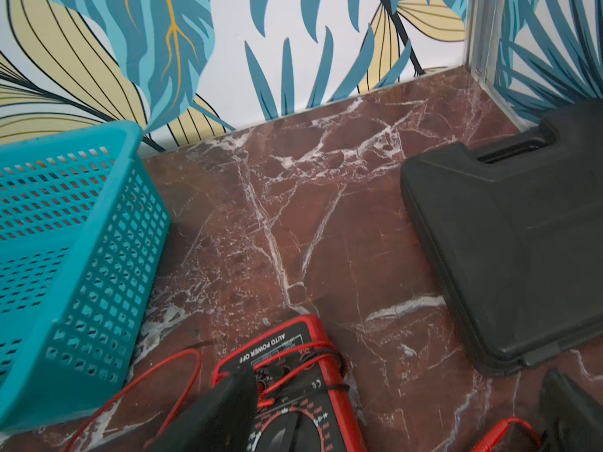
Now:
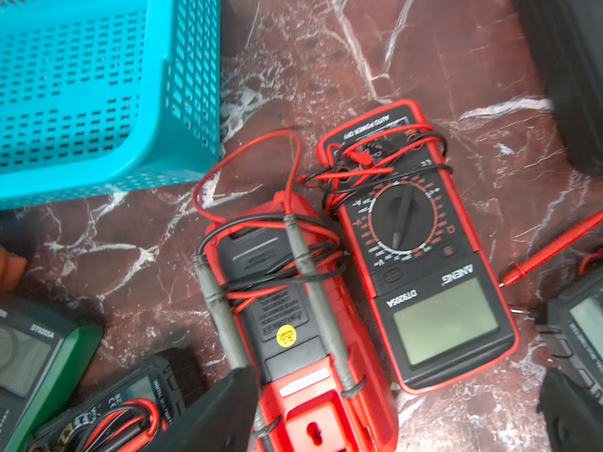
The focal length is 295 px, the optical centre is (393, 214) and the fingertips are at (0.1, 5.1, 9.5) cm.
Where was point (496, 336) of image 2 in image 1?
out of view
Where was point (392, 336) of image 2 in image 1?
out of view
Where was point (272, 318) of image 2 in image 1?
out of view
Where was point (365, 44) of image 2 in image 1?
[286, 256]
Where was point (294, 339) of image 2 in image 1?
out of view
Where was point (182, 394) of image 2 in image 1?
out of view
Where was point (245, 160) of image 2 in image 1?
[150, 384]
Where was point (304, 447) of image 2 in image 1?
out of view
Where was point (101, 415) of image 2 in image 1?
out of view
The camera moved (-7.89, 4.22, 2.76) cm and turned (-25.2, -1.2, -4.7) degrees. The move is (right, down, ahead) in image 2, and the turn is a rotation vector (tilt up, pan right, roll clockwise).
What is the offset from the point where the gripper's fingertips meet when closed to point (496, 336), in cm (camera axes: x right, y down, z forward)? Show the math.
Match in image 1: out of view, so can't triangulate
Depth by eye ≈ 18.8 cm
Right of the camera ≈ 6.6 cm
Down from the camera ≈ 7.2 cm
From the fingertips = (right, down, depth) − fingertips = (6.6, 7.2, 18.8) − (0.1, 5.1, 9.5) = (6.5, 2.1, 9.3) cm
Between the fingers? no
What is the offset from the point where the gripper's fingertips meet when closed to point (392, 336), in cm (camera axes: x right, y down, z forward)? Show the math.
Match in image 1: out of view, so can't triangulate
Depth by eye ≈ 19.7 cm
Right of the camera ≈ -0.1 cm
Down from the camera ≈ 7.6 cm
From the fingertips = (right, down, depth) − fingertips = (-0.1, 7.6, 19.7) − (0.1, 5.1, 9.5) = (-0.2, 2.5, 10.2) cm
Between the fingers? no
